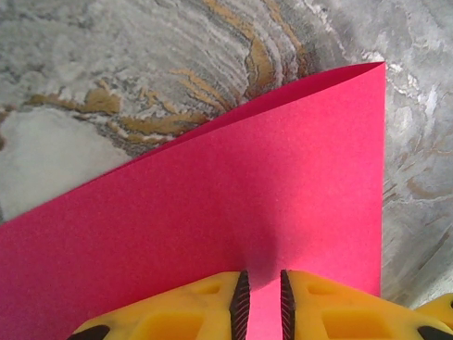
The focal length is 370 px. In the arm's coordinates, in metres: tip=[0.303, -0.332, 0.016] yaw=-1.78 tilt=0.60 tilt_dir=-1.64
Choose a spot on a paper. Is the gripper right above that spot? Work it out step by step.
Paper: at (270, 189)
Spot straight below the gripper: (261, 289)
Error right in the image ≈ 0.001 m
Error up in the image ≈ 0.030 m
Image right, in the arm's axes = (cos(yaw), sin(yaw)) = (cos(-1.78), sin(-1.78)) = (-0.208, -0.978)
Image up, in the arm's axes = (-sin(yaw), cos(yaw)) = (0.978, -0.208)
Move = error right · image right + error up · image up = 0.001 · (-0.208, -0.978) + 0.030 · (0.978, -0.208) = (0.029, -0.007) m
New position = tip + move = (0.303, -0.332) + (0.029, -0.007) = (0.332, -0.339) m
Distance to move = √(0.029² + (-0.007)²) = 0.030 m
Lined up (within 0.02 m)? 0.030 ≥ 0.02, so no
